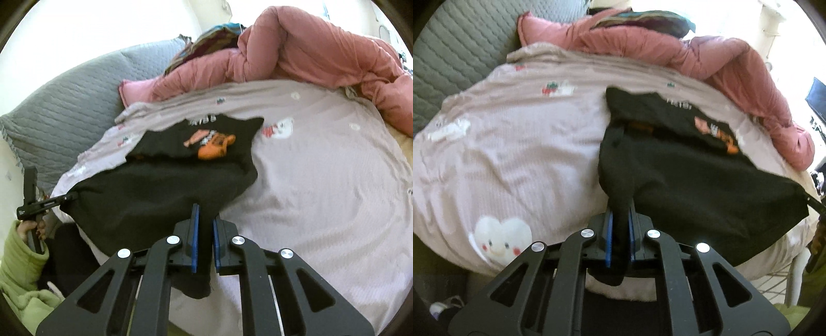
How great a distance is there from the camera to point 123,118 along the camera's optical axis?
843 millimetres

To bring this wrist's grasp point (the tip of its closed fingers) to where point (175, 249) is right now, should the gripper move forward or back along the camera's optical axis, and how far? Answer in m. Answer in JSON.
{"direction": "back", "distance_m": 0.058}

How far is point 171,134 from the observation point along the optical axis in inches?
18.14

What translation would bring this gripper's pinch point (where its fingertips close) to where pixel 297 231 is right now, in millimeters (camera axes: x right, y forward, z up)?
(111, 30, -39)

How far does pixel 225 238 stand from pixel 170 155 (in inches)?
11.82

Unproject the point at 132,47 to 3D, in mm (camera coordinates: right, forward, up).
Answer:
(-670, 1006, 1120)

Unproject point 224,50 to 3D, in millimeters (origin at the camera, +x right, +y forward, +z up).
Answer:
(95, 606, 578)

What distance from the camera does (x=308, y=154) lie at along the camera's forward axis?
25.3 cm

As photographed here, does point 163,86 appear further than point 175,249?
Yes

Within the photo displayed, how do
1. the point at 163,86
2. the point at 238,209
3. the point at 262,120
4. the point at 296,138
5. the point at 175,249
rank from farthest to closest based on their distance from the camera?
the point at 163,86
the point at 262,120
the point at 296,138
the point at 238,209
the point at 175,249

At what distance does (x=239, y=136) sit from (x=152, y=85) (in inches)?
34.07

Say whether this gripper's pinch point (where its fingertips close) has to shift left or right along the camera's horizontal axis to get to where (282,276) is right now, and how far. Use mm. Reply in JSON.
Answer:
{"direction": "right", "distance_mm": 33}

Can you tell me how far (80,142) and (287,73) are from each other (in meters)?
1.139

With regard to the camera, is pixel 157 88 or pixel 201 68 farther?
pixel 157 88

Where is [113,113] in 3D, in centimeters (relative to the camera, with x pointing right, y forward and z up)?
(-62.9, 89.7, 38.4)

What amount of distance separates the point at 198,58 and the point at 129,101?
0.532m

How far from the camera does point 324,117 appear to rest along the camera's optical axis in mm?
315

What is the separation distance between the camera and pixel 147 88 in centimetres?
90.6

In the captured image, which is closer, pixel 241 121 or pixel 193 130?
pixel 241 121

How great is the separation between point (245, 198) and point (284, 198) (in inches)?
2.25

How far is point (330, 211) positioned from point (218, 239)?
0.178 metres

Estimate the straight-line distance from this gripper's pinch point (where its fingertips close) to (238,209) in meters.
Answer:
0.100

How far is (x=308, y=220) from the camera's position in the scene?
0.164 meters

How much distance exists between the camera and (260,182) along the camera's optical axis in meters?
0.241

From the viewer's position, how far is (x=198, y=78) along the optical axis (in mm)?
657

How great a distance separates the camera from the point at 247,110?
46.1 cm

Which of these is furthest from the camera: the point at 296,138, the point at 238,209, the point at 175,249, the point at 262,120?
the point at 262,120
